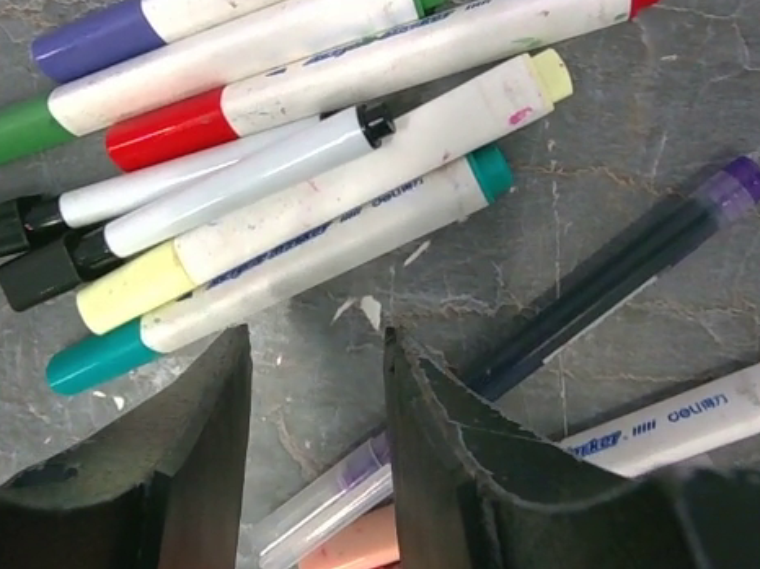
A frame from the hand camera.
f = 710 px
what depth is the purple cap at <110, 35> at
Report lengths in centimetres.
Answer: 15.8
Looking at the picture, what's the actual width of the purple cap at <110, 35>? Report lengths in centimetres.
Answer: 1.2
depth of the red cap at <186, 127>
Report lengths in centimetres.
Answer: 15.6
